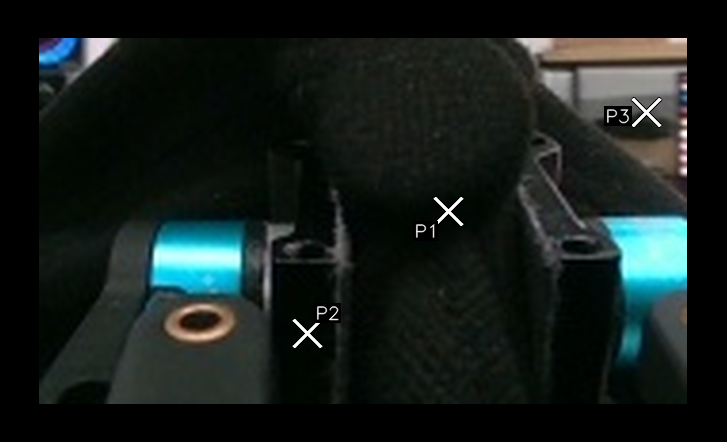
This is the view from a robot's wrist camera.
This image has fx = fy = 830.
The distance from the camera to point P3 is 320.8 centimetres.
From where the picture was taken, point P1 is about 8.9 centimetres away.
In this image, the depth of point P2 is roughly 8.3 centimetres.
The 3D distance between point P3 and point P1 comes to 332.5 centimetres.
